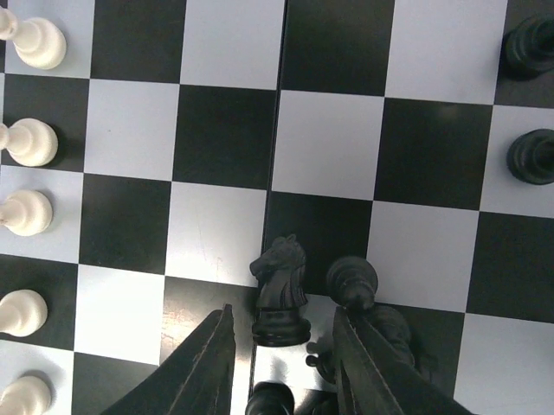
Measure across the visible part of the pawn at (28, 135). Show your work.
Physical size ~ 1.5 cm
Edge pixels: (28, 118), (28, 166)
Size in pixels = 166 - 118 = 48 px
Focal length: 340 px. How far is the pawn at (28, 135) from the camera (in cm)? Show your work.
Distance from the camera = focal length * physical size / size in pixels = 340 * 1.5 / 48 = 10.6 cm
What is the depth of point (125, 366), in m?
0.116
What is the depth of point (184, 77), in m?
0.108
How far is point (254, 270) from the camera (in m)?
0.103
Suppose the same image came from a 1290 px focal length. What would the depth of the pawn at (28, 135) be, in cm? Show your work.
Distance from the camera = focal length * physical size / size in pixels = 1290 * 1.5 / 48 = 40.3 cm
